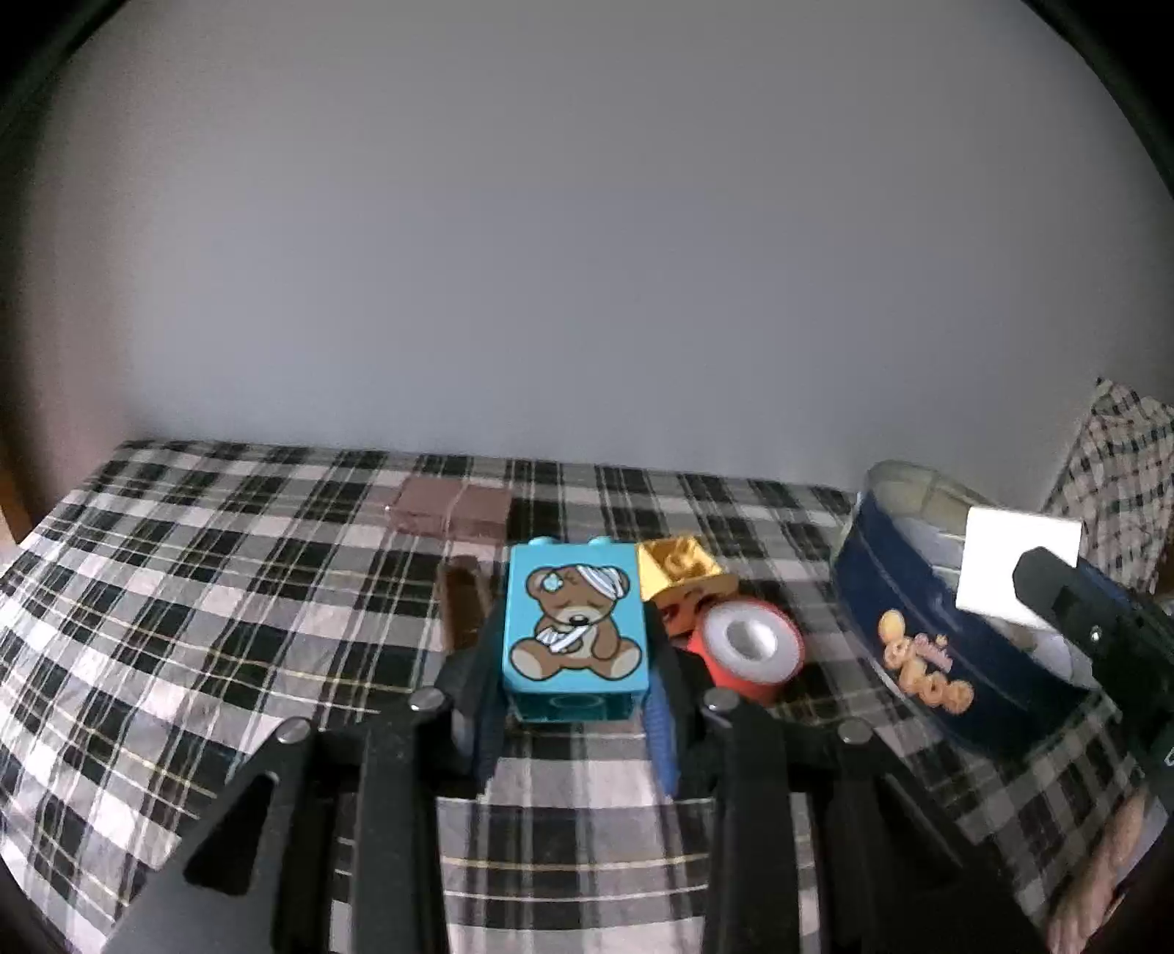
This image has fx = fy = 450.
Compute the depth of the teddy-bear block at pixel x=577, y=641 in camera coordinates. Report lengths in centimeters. Somewhere near 9.4 cm.
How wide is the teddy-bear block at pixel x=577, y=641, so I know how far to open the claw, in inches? Close to 1.2 in.
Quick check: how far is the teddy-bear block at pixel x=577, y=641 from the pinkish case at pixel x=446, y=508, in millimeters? About 182 mm.
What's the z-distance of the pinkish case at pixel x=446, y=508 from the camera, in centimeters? I'd say 25.8 cm.
